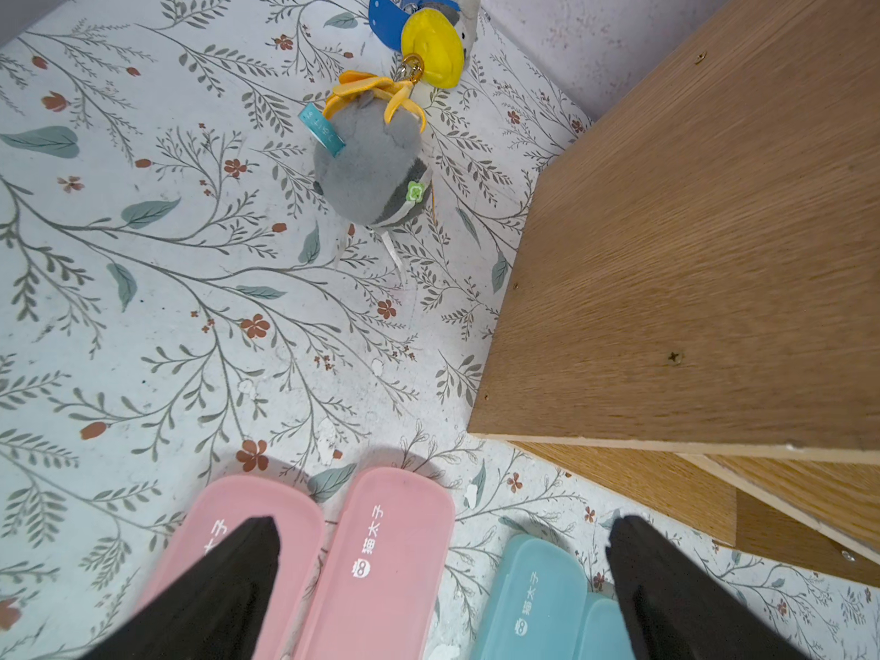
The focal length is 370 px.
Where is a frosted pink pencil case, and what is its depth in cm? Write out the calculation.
Location: (381, 573)
Endpoints: (327, 558), (437, 593)
Apparent size = sqrt((437 - 327)**2 + (593 - 558)**2) = 115 px
Actual size ~ 7.3 cm
Distance from the camera = focal length * actual size / apparent size = 370 * 7.3 / 115 = 23.5 cm
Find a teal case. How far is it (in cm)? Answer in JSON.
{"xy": [532, 631], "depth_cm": 26.2}
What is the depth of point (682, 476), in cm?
34.6
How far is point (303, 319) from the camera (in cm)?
25.3
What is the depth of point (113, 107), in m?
0.23
